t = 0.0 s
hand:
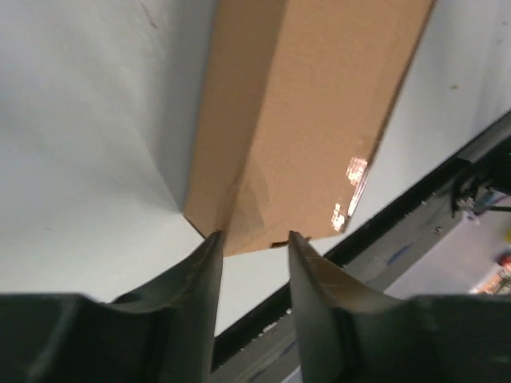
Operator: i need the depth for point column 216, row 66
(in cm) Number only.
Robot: 15.0
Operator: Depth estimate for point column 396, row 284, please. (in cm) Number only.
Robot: 45.0
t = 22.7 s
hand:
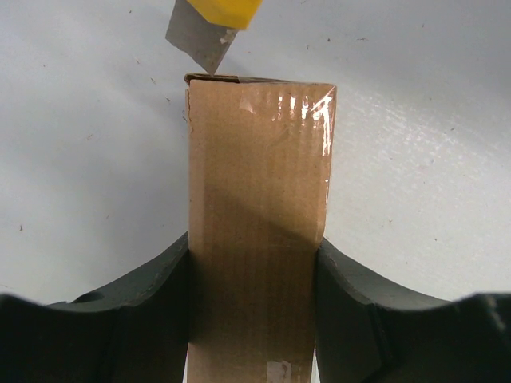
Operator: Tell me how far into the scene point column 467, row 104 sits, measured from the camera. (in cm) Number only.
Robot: 19.1
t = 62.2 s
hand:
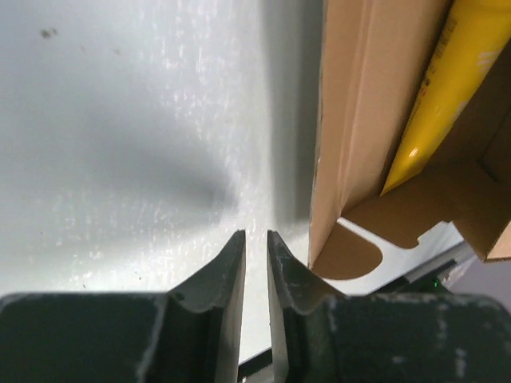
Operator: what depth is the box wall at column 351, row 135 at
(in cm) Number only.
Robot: 17.7
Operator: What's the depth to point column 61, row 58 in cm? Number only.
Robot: 8.1
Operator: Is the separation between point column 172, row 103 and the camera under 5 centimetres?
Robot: no
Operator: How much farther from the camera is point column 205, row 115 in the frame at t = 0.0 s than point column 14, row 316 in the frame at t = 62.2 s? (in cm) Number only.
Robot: 12.4
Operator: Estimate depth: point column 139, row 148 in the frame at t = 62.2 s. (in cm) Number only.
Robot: 10.8
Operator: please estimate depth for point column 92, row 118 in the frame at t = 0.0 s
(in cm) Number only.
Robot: 14.2
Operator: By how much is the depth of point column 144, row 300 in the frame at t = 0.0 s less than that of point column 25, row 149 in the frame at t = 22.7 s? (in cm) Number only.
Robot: 14.3
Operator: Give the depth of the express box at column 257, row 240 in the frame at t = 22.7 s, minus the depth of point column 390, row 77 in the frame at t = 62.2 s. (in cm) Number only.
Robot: -5.1
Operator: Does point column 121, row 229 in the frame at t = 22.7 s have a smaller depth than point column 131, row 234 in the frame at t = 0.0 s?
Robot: no
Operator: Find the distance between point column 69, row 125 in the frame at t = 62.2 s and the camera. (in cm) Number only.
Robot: 9.1
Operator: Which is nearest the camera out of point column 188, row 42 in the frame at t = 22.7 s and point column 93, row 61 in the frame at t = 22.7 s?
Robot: point column 188, row 42 in the frame at t = 22.7 s
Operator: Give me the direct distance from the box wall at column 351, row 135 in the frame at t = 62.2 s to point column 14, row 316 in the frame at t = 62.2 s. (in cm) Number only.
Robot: 17.0
